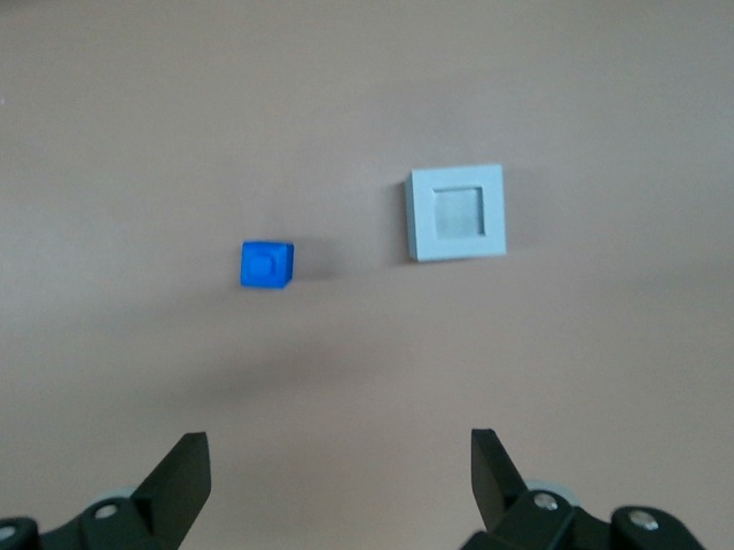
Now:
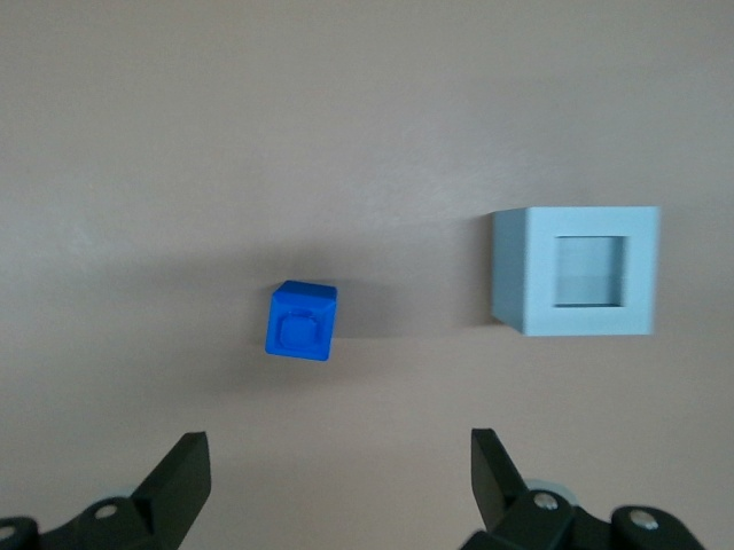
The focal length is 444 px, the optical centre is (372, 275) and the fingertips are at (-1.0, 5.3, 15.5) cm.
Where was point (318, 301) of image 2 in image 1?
[275, 246]
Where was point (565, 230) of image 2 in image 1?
[438, 185]
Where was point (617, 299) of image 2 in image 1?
[482, 231]
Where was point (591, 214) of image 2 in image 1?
[456, 173]
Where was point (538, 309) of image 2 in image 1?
[426, 241]
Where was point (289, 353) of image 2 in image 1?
[257, 284]
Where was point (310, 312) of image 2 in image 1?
[269, 253]
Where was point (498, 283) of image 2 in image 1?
[408, 231]
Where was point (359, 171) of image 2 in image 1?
[304, 157]
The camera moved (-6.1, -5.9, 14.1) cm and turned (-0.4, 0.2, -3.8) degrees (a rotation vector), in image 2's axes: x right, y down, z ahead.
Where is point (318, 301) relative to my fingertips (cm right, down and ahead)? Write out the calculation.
Match in image 1: (275, 246)
Lens distortion: small
Without the rotation = (275, 246) rotated by (0.4, -0.2, 3.8) degrees = (276, 236)
Shift in y = 236 − 301 = -65 px
Pixels from centre = 236 − 275 = -39 px
Depth = (focal length × move down − pixels from centre × move ahead) ÷ shift = (444 × (-5.9) − (-39) × 14.1) ÷ (-65) = (-2619.6 − (-549.9)) ÷ (-65) = -2069.7 ÷ (-65) = 31.8 cm
Right of the camera = (x − centre x) × depth ÷ focal length = (318 − 372) × 31.8 ÷ 444 = -3.9 cm
Down from the camera = (y − centre y) × depth ÷ focal length = (301 − 275) × 31.8 ÷ 444 = 1.9 cm
From the fingertips = (right, down, depth) − fingertips = (-3.9, 1.9, 31.8) − (-1.0, 5.3, 15.5) = (-2.9, -3.4, 16.3) cm
Is that point where the fingertips would close? no
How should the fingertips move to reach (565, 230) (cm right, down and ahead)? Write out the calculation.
Match in image 1: (438, 185)
Lens distortion: small
Without the rotation = (438, 185) rotated by (0.4, -0.2, 3.8) degrees = (442, 186)
Shift in x = 442 − 565 = -123 px
Pixels from centre = 442 − 372 = 70 px
Depth = (focal length × move right − pixels from centre × move ahead) ÷ shift = (444 × (-6.1) − 70 × 14.1) ÷ (-123) = (-2708.4 − 987) ÷ (-123) = -3695.4 ÷ (-123) = 30.0 cm
Right of the camera = (x − centre x) × depth ÷ focal length = (565 − 372) × 30.0 ÷ 444 = 13.0 cm
Down from the camera = (y − centre y) × depth ÷ focal length = (230 − 275) × 30.0 ÷ 444 = -3.0 cm
From the fingertips = (right, down, depth) − fingertips = (13.0, -3.0, 30.0) − (-1.0, 5.3, 15.5) = (14.0, -8.3, 14.5) cm
Is that point where the fingertips would close? no
